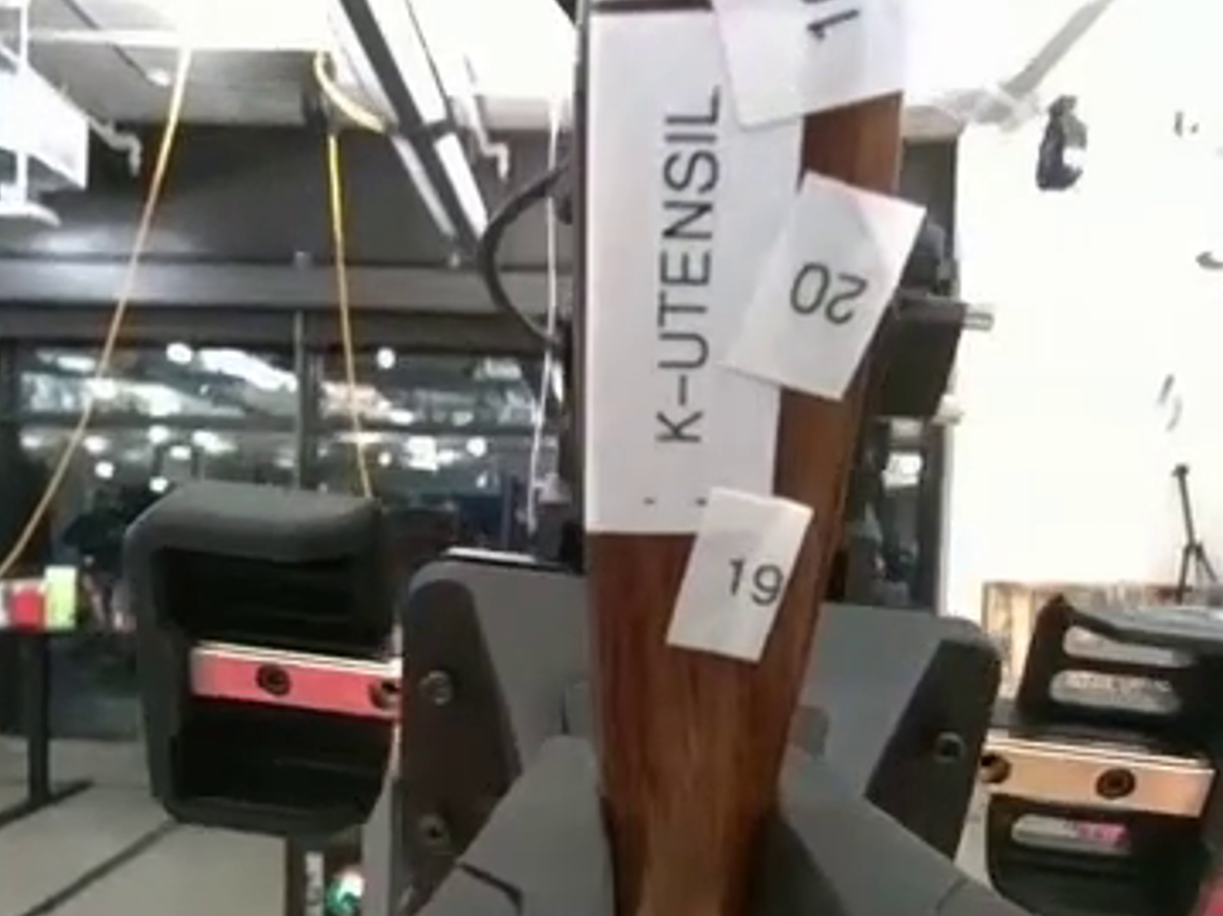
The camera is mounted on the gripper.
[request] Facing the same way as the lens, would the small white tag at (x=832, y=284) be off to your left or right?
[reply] right
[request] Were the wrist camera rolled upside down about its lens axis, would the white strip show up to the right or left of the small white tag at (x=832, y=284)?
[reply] right
